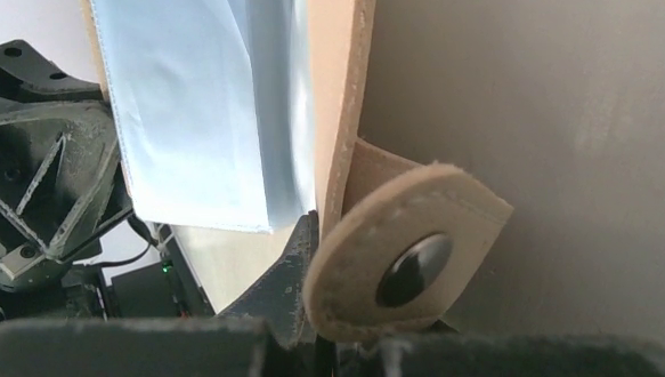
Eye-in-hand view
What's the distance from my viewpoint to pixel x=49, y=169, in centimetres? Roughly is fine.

20

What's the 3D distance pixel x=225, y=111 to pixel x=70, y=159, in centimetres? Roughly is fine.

9

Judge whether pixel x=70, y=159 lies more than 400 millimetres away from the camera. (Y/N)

N

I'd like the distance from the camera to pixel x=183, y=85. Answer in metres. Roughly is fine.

0.14

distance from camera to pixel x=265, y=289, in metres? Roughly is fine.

0.09

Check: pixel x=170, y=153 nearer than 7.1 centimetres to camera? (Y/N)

N

